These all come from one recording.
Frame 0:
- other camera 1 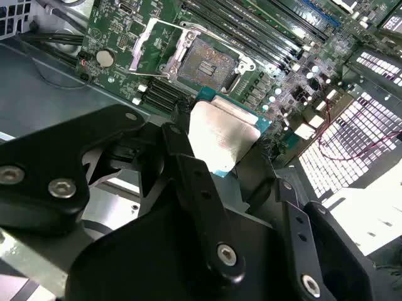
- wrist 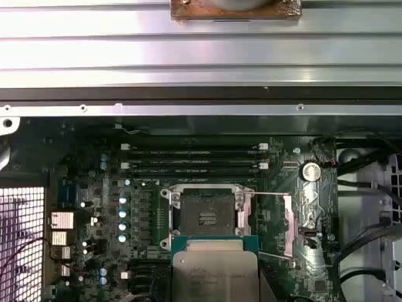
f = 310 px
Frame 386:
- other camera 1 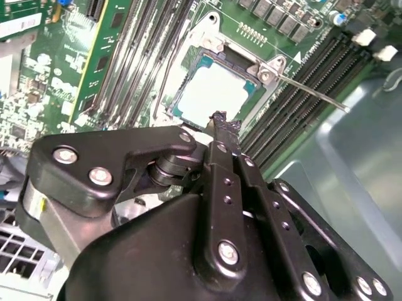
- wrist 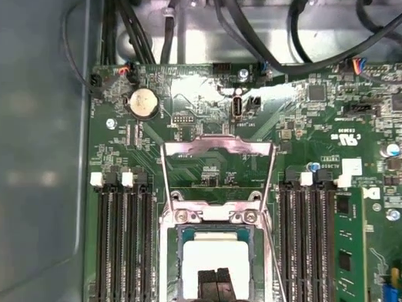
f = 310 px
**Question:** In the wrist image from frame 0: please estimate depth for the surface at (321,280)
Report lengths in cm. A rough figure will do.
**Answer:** Roughly 33 cm

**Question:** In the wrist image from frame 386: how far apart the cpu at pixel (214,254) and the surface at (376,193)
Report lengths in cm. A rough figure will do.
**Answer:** Roughly 12 cm

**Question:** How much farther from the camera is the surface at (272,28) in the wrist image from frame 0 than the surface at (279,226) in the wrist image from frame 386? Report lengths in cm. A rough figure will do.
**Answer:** 17 cm

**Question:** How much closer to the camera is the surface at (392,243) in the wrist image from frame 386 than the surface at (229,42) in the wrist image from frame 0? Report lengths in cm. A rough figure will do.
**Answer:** 17 cm

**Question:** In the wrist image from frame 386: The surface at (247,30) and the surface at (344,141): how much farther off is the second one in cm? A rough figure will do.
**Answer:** Roughly 4 cm

